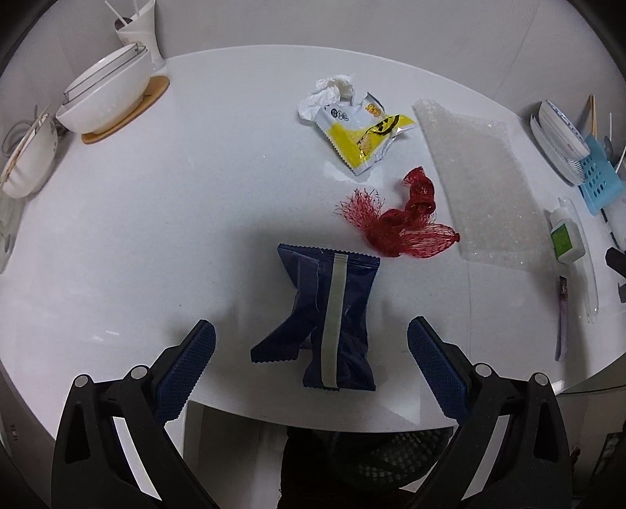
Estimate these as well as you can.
- Compute the depth of point [289, 425] in camera coordinates.
A: 60 mm
B: 128 mm
- B: 128 mm
- Tell me the distance between point [471, 111] and point [163, 171].
A: 907 mm
B: 1815 mm
C: 453 mm
- C: 453 mm
- Compute the depth of point [163, 171] in camera coordinates.
A: 37 mm
B: 114 mm
C: 199 mm
D: 65 mm
- C: 199 mm
- Could you estimate how far point [369, 195] is from the camera?
A: 364 mm
B: 193 mm
C: 684 mm
D: 1286 mm
- B: 193 mm
